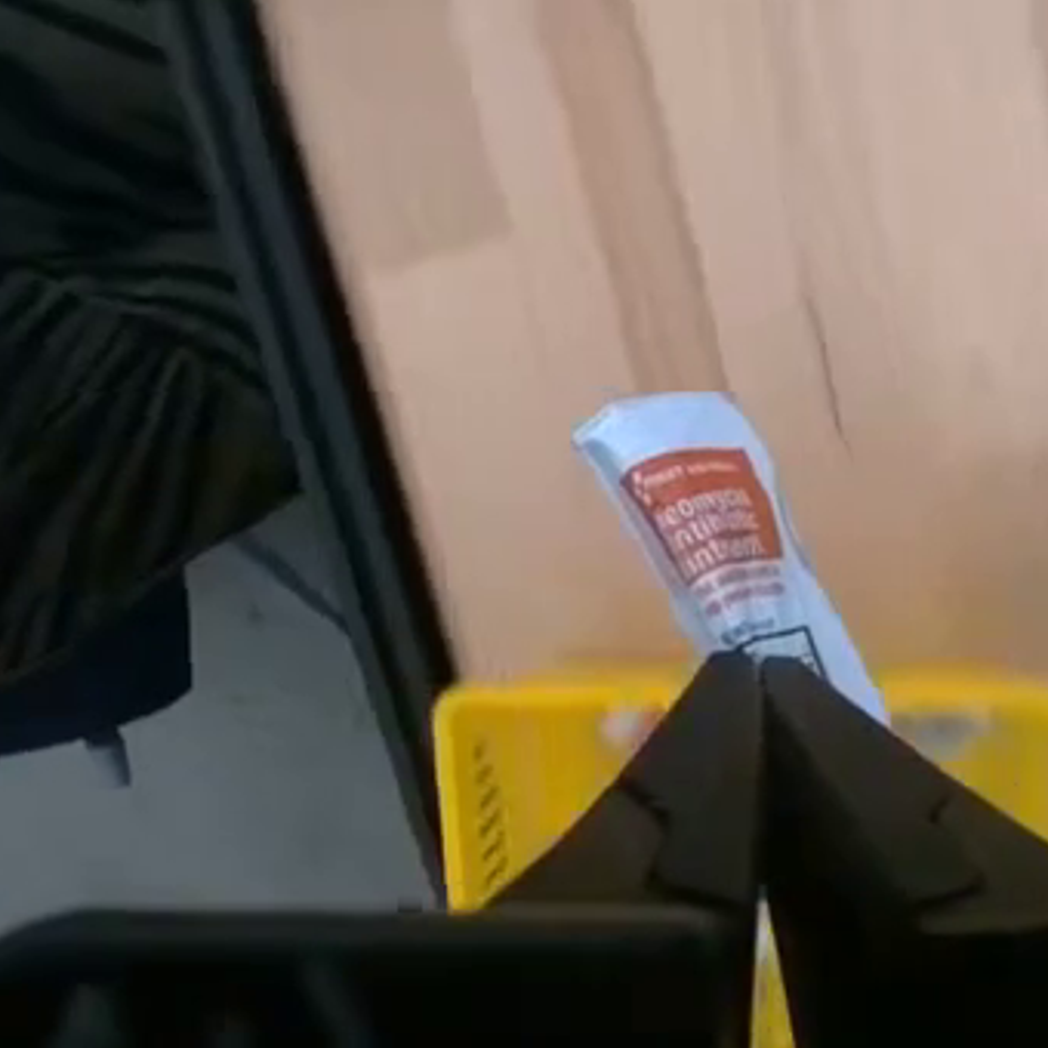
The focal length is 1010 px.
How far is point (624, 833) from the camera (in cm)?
6.8
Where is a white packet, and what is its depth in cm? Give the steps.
Pixel: (741, 602)
Opposite edges: (673, 606), (793, 537)
Apparent size = √((793 - 673)² + (606 - 537)²) = 138 px
Actual size ≈ 1.8 cm
Depth = focal length × actual size / apparent size = 1010 × 1.8 / 138 = 13.2 cm
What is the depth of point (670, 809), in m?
0.072
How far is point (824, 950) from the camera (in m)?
0.083
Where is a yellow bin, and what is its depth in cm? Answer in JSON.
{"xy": [534, 738], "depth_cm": 28.5}
